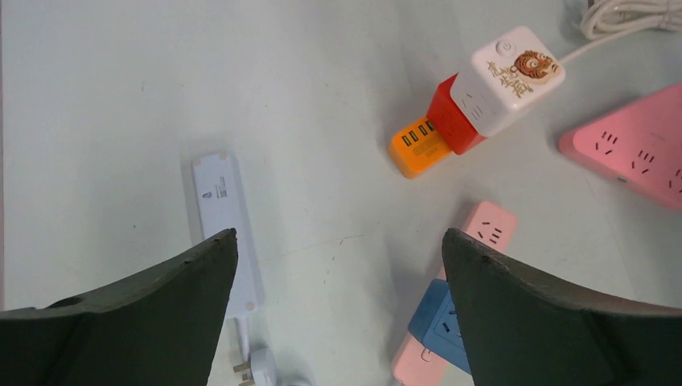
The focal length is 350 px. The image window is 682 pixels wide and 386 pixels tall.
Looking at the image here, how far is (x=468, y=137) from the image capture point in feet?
1.047

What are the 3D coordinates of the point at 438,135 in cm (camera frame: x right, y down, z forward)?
(10.2, -6.2, 37.0)

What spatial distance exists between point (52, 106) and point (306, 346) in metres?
0.406

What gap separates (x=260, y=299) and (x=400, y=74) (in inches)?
11.89

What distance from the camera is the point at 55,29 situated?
1.390ft

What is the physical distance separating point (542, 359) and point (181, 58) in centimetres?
46.5

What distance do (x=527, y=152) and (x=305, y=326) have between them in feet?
1.043

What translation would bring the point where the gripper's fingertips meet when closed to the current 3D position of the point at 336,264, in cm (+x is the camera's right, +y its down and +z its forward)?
(-0.6, 5.8, 22.7)

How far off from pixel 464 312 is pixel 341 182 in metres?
0.279

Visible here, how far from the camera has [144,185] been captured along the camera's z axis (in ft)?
1.280

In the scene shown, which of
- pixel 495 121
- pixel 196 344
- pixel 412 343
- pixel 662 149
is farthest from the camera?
pixel 662 149

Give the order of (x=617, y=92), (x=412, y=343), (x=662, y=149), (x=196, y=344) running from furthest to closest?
(x=617, y=92) → (x=662, y=149) → (x=412, y=343) → (x=196, y=344)

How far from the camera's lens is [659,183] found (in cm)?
36.3

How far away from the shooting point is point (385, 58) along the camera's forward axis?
1.379 ft

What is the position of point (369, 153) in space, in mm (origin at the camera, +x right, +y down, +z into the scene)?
(30, -45, 399)

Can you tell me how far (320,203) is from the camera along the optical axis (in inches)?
15.28

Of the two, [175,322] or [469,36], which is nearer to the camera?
[175,322]

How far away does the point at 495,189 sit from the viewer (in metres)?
0.393

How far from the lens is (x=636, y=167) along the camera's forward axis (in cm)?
36.5

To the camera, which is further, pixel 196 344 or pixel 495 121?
pixel 495 121

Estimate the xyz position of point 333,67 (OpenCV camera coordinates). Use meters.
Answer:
(-0.012, -0.153, 0.418)

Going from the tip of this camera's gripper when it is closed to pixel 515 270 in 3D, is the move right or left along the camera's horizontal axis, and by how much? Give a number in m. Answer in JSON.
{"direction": "right", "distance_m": 0.050}

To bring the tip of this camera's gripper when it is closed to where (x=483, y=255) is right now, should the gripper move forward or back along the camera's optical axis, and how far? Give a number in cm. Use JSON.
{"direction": "back", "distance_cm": 4.0}

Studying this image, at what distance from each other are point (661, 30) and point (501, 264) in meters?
0.532

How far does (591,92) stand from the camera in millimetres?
415

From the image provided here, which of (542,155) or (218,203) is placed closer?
(218,203)

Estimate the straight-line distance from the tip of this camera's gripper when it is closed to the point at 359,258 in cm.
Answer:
23.5
